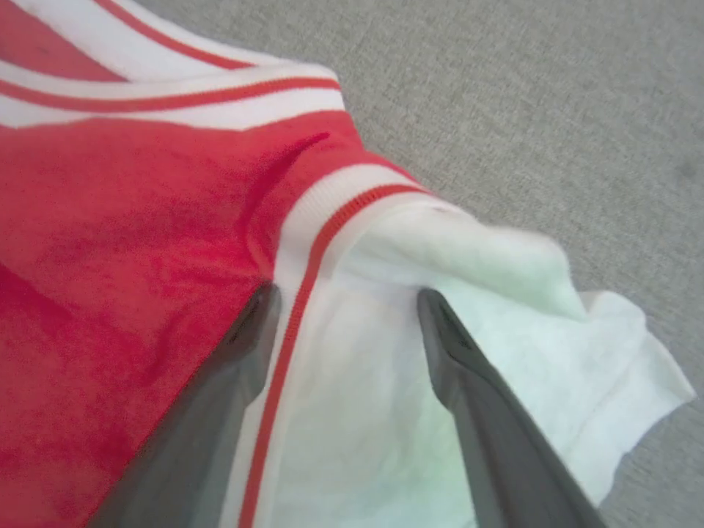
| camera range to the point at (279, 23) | 10.6cm. |
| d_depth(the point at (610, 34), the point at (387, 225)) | 4.1cm. |
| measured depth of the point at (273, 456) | 9.2cm. |
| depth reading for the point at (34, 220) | 7.9cm. |
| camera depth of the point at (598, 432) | 10.8cm. |
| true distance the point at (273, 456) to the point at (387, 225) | 6.6cm. |
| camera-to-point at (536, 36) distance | 12.3cm. |
